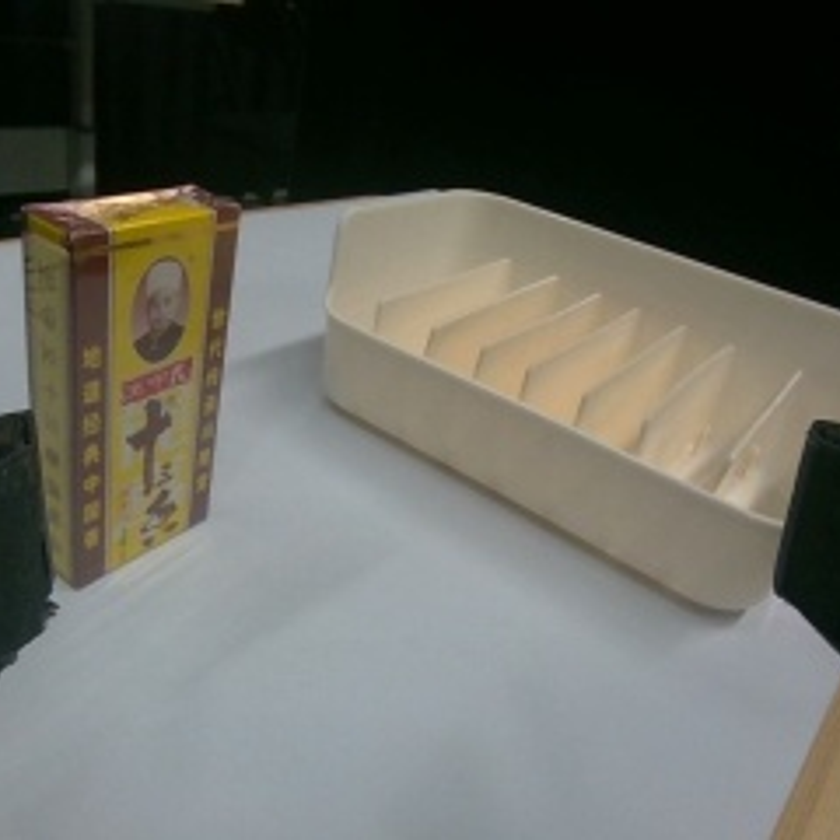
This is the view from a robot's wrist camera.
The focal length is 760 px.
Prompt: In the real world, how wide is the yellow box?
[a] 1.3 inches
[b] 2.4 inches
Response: b

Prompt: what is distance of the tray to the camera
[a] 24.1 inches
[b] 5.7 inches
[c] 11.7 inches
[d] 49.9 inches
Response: c

